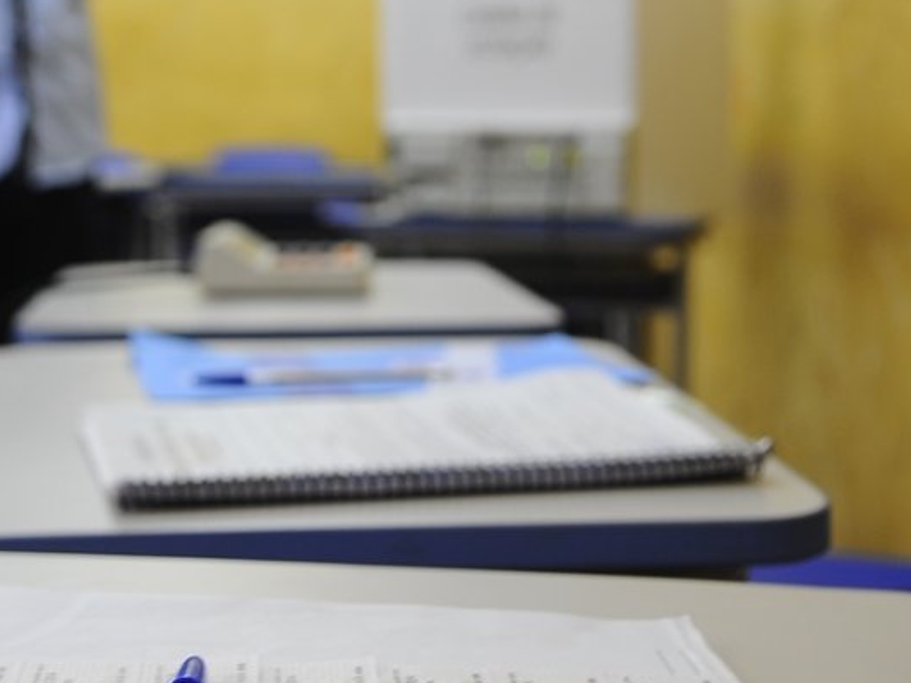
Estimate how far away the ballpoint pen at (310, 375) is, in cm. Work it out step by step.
Opposite edges: (195, 373), (457, 373)
Physical size parallel to the image plane ~ 19.6 cm
Size in pixels = 457 - 195 = 262 px
Focal length ~ 1700 px
Depth = focal length * physical size / size in pixels = 1700 * 19.6 / 262 = 127.2 cm
